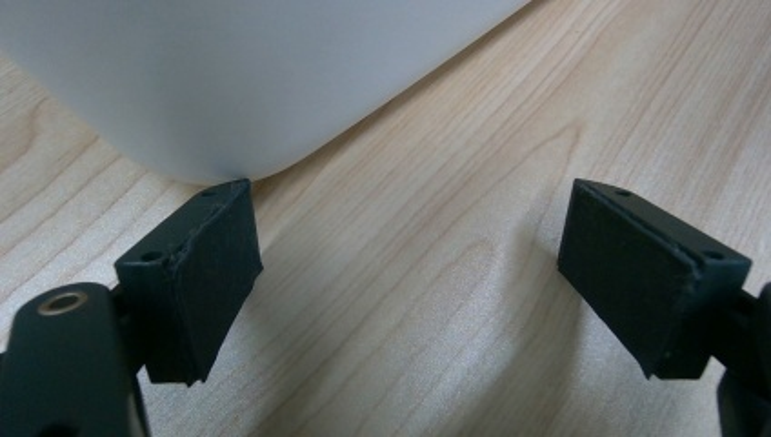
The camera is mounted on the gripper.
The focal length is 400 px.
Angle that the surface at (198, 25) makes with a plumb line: 15°
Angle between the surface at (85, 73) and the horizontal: 87°
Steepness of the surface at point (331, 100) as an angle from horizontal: 85°
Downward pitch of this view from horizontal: 66°
